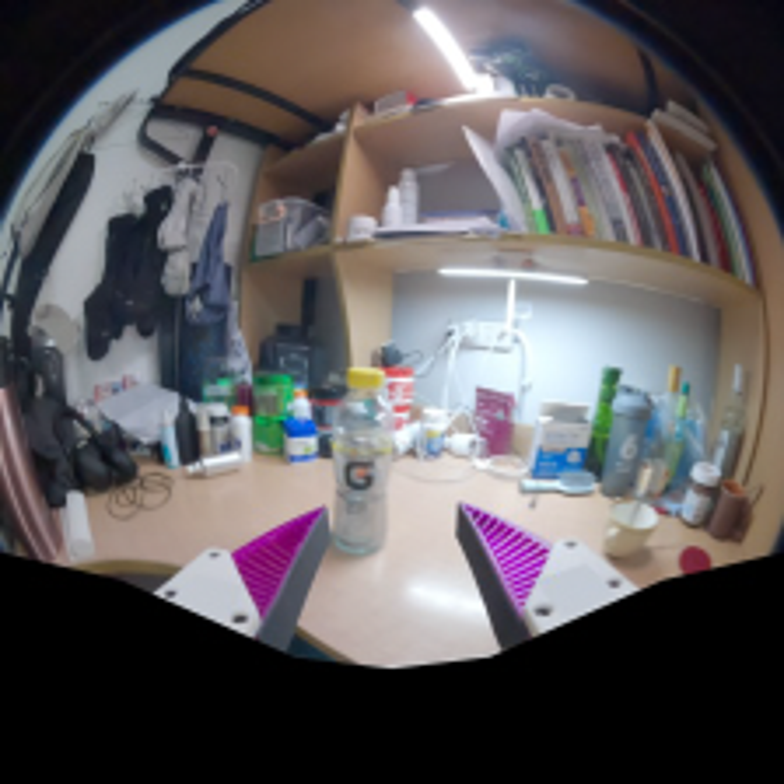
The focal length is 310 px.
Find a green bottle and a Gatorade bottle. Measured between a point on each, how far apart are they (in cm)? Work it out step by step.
Green bottle: pixel (603, 418), depth ≈ 55.7 cm
Gatorade bottle: pixel (362, 439), depth ≈ 32.7 cm
Offset in the image plane ≈ 49.8 cm
Depth offset = 55.7 - 32.7 = 23.0 cm
Distance = sqrt(offset in the image plane^2 + depth offset^2) = sqrt(49.8^2 + 23.0^2) = 54.9 cm
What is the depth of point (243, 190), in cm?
78.1
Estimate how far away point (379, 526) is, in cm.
35.6
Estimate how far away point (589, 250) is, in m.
0.396
